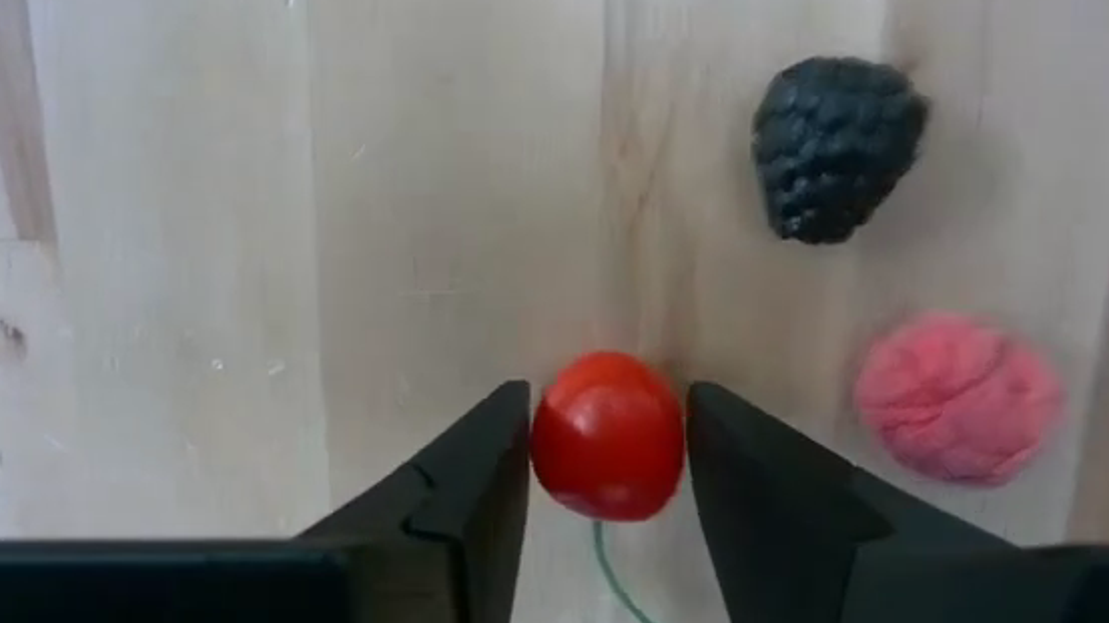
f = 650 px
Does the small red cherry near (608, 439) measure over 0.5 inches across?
yes
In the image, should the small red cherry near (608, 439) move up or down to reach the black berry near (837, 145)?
up
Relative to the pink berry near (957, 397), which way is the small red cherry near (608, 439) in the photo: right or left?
left
